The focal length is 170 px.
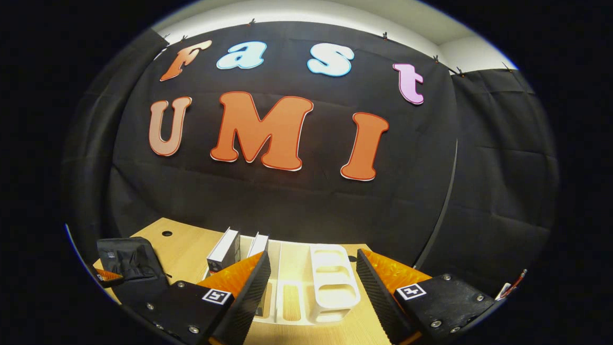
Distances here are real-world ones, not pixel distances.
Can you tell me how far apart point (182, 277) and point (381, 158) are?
0.837 m

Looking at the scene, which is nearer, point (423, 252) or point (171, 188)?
point (171, 188)

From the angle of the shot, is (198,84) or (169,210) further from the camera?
(169,210)

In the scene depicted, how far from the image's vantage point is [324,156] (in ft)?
1.968

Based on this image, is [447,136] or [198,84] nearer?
[198,84]

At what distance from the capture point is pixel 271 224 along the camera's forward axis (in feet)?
2.166

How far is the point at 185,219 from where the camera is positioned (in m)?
0.643

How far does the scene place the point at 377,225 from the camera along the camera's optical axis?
2.224 ft

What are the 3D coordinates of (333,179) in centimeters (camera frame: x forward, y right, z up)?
(62.1, 10.0, -2.8)

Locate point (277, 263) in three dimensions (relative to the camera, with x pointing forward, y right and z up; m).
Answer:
(0.406, -0.081, -0.286)

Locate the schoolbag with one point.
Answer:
(131,263)

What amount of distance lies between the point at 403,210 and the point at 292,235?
51.7 cm

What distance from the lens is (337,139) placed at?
0.588 m

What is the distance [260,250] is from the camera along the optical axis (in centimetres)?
27.8

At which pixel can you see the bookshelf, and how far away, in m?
(332,285), 0.280 m

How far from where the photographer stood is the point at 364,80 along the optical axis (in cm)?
54.8

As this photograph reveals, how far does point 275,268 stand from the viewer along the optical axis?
0.409m

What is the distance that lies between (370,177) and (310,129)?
30.5 cm

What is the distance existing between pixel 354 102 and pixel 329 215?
1.660 ft
